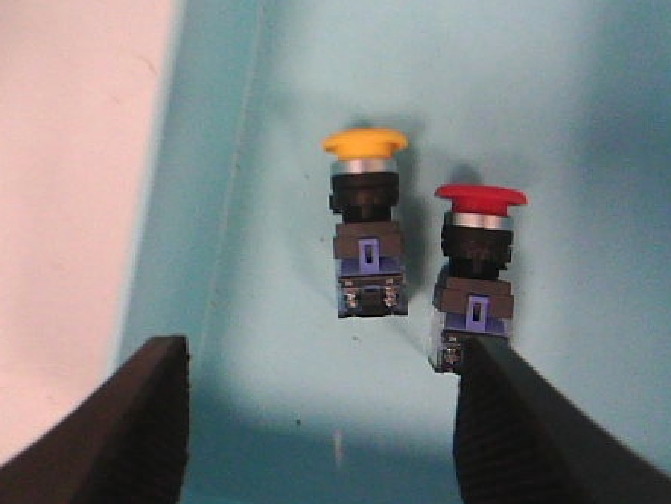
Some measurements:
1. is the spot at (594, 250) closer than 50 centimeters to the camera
yes
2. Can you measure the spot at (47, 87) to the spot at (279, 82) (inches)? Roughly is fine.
The distance is about 5 inches.
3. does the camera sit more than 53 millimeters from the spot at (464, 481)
yes
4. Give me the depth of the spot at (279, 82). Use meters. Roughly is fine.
That's 0.36 meters.
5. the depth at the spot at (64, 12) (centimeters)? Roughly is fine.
Roughly 37 centimeters from the viewpoint.
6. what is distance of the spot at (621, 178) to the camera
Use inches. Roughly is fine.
I'd estimate 14 inches.
